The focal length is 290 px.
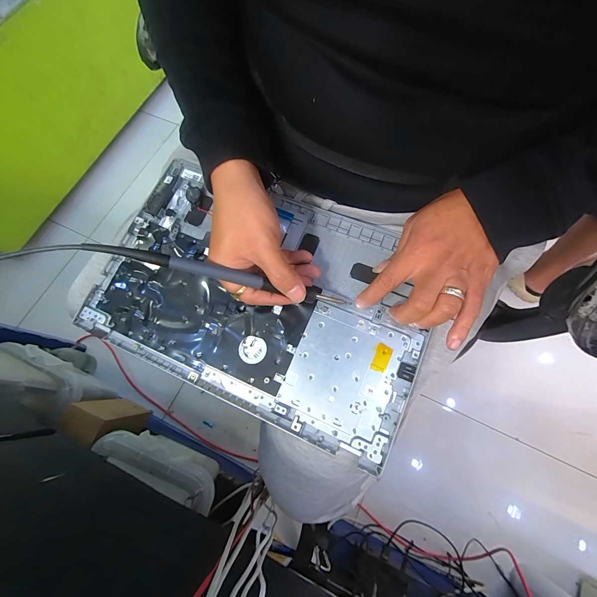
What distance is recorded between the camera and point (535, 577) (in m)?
0.66

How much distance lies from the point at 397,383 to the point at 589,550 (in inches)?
37.85

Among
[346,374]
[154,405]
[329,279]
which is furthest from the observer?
[154,405]

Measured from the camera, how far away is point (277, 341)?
1.025 feet

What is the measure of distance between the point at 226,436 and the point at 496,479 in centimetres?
78.8

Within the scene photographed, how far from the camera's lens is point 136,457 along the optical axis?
52.5 cm

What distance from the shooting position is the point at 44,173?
1003 mm

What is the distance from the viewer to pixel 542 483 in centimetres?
80.8

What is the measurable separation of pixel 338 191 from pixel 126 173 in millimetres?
1196

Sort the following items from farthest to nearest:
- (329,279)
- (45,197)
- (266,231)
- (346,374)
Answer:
(45,197)
(329,279)
(346,374)
(266,231)

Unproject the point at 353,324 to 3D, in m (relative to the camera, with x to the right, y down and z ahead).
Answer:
(0.059, 0.028, 0.310)

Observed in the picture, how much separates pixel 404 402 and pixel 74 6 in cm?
144.8

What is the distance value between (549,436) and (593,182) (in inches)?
37.63

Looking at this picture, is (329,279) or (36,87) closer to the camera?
(329,279)

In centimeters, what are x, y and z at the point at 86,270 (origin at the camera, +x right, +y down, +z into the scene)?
(-26.0, -3.4, 35.8)

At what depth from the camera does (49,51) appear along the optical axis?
896mm

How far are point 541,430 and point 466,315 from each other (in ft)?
2.98

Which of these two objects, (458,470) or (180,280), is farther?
(458,470)

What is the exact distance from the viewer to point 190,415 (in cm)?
87.9

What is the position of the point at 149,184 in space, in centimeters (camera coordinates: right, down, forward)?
(-62.6, -47.8, 122.3)

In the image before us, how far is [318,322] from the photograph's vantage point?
0.31 m

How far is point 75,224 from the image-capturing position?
1.09m

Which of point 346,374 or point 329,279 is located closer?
point 346,374
